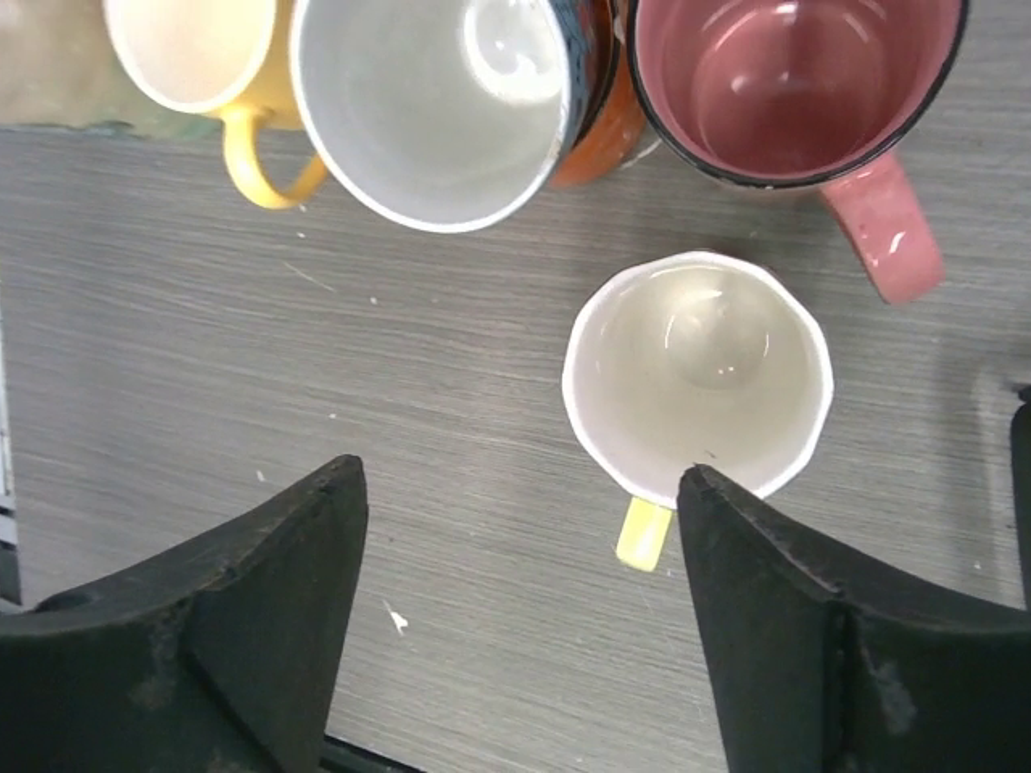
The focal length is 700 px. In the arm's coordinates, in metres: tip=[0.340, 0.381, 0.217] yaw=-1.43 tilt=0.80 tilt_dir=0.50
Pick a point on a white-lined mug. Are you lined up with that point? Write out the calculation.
White-lined mug: at (696, 371)
Where the gripper would land if it went straight down: (615, 413)
Offset right in the picture ≈ 0.014 m
Offset up in the picture ≈ 0.004 m
Picture right, in the arm's axes = (cos(yaw), sin(yaw)) = (cos(-1.43), sin(-1.43)) = (0.140, -0.990)
Picture up, in the arm's axes = (-sin(yaw), cos(yaw)) = (0.990, 0.140)
Move = offset right · picture right + offset up · picture up = 0.014 · (0.140, -0.990) + 0.004 · (0.990, 0.140) = (0.006, -0.013) m
New position = tip + move = (0.340, 0.381) + (0.006, -0.013) = (0.346, 0.368) m
Length of the move = √(0.006² + (-0.013)²) = 0.014 m
Lined up (within 0.02 m)? 0.014 < 0.02, so yes
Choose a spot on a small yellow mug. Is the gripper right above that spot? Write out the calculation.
Small yellow mug: at (198, 47)
Where the gripper would land if it went straight down: (615, 413)
Offset right in the picture ≈ -0.166 m
Offset up in the picture ≈ 0.134 m
Picture right, in the arm's axes = (cos(yaw), sin(yaw)) = (cos(-1.43), sin(-1.43)) = (0.140, -0.990)
Picture up, in the arm's axes = (-sin(yaw), cos(yaw)) = (0.990, 0.140)
Move = offset right · picture right + offset up · picture up = -0.166 · (0.140, -0.990) + 0.134 · (0.990, 0.140) = (0.109, 0.183) m
New position = tip + move = (0.340, 0.381) + (0.109, 0.183) = (0.449, 0.564) m
Length of the move = √(0.109² + 0.183²) = 0.213 m
Lined up (within 0.02 m)? 0.213 ≥ 0.02, so no
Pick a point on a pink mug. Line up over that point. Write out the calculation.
Pink mug: at (786, 84)
Where the gripper would land if it went straight down: (615, 413)
Offset right in the picture ≈ 0.048 m
Offset up in the picture ≈ 0.125 m
Picture right, in the arm's axes = (cos(yaw), sin(yaw)) = (cos(-1.43), sin(-1.43)) = (0.140, -0.990)
Picture up, in the arm's axes = (-sin(yaw), cos(yaw)) = (0.990, 0.140)
Move = offset right · picture right + offset up · picture up = 0.048 · (0.140, -0.990) + 0.125 · (0.990, 0.140) = (0.130, -0.030) m
New position = tip + move = (0.340, 0.381) + (0.130, -0.030) = (0.470, 0.351) m
Length of the move = √(0.130² + (-0.030)²) = 0.133 m
Already lined up (within 0.02 m)? 0.133 ≥ 0.02, so no
